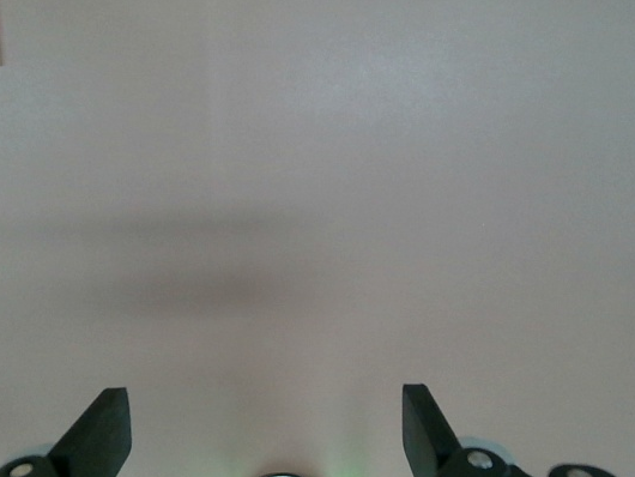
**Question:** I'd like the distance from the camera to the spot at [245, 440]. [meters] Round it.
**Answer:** around 0.71 meters

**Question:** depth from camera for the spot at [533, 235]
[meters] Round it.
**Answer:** around 0.65 meters

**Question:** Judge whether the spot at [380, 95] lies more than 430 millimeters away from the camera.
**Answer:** yes

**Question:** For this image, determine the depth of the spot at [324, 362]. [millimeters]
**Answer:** around 683 millimeters

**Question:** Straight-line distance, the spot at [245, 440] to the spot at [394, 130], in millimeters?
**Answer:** around 507 millimeters

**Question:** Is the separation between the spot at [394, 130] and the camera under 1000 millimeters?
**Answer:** yes

